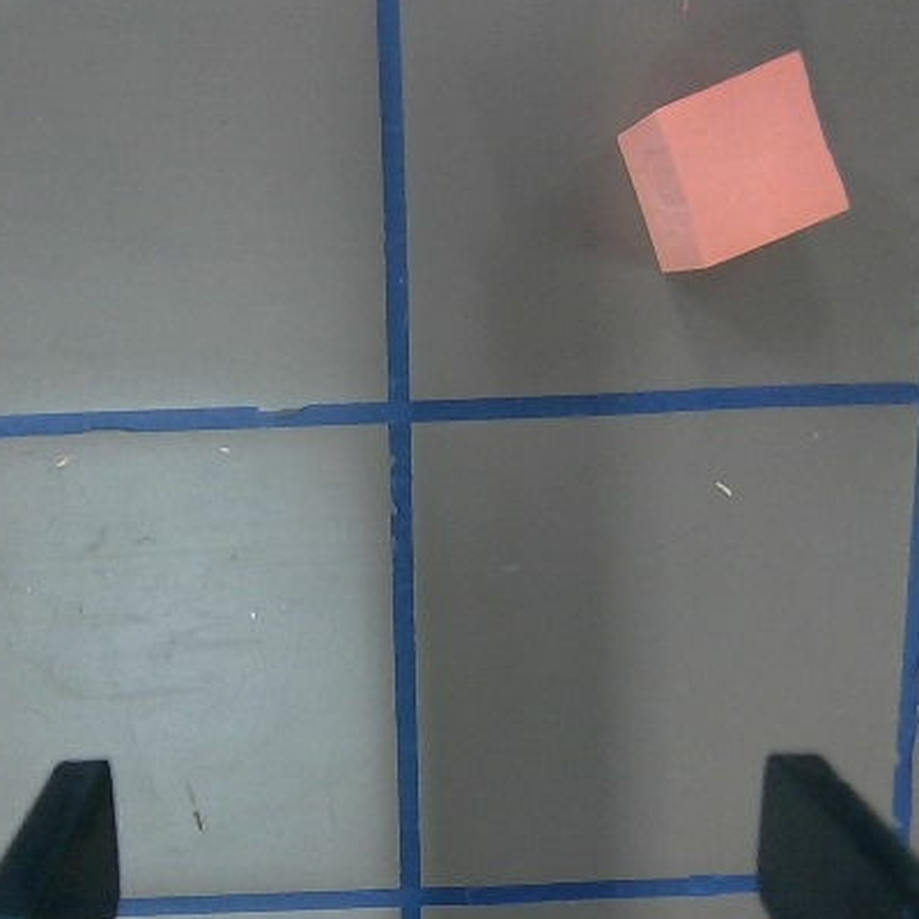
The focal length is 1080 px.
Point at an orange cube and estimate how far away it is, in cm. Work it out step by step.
Position in the image: (731, 166)
Edge pixels: (640, 201), (822, 131)
Size in pixels = sqrt((822 - 640)^2 + (201 - 131)^2) = 195 px
Physical size ≈ 7.5 cm
Distance from the camera = focal length * physical size / size in pixels = 1080 * 7.5 / 195 = 41.5 cm
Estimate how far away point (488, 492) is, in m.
0.495
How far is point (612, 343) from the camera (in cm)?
48.3
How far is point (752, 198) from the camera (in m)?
0.413
